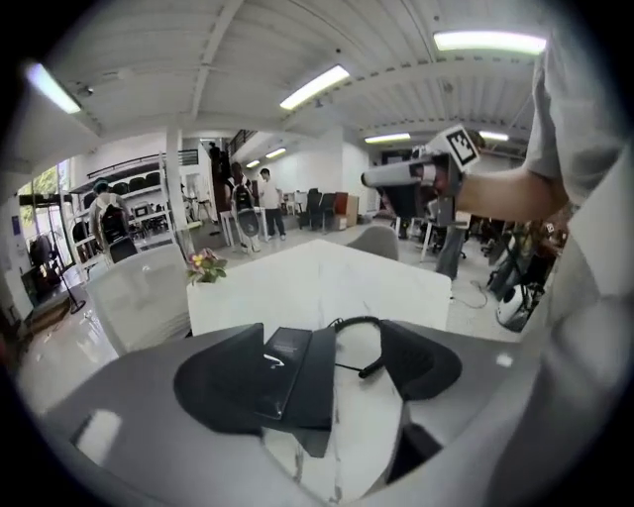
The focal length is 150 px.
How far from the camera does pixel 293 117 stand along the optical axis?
266.9 cm

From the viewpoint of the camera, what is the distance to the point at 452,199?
0.17m

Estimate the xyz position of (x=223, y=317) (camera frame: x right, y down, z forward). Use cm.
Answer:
(-25.2, 17.3, 33.2)

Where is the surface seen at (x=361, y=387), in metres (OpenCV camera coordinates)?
(0.066, 0.218, 0.184)

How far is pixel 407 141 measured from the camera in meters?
3.53

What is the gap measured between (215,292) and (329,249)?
0.53 meters

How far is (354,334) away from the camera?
11.31 inches

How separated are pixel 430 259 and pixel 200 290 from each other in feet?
10.19

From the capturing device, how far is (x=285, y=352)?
0.22 m

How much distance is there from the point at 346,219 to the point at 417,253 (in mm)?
2008

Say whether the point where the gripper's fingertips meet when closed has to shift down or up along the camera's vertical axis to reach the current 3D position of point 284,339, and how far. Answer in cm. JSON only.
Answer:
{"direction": "down", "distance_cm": 11.0}

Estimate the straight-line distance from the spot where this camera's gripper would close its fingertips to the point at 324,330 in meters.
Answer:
0.20

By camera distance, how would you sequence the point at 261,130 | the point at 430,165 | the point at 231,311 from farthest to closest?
the point at 261,130 → the point at 231,311 → the point at 430,165

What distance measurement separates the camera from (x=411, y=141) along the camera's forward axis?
11.092 feet

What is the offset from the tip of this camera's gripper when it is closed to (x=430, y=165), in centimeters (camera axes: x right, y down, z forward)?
(14.3, -17.1, 4.9)

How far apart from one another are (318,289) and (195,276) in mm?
364

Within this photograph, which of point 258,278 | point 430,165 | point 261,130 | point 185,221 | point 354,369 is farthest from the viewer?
point 261,130

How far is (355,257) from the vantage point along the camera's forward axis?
63.3cm

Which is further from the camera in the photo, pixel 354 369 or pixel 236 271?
pixel 236 271

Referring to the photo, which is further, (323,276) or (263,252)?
(263,252)

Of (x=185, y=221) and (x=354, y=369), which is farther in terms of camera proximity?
(x=185, y=221)

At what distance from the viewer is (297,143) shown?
4246mm

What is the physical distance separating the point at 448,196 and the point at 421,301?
305 millimetres

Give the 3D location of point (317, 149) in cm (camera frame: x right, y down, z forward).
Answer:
(-6.1, -303.6, 387.9)

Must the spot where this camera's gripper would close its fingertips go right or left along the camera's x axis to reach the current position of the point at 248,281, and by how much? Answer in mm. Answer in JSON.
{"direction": "left", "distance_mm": 261}

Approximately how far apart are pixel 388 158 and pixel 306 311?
610.2 centimetres

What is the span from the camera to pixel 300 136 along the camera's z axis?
11.268ft
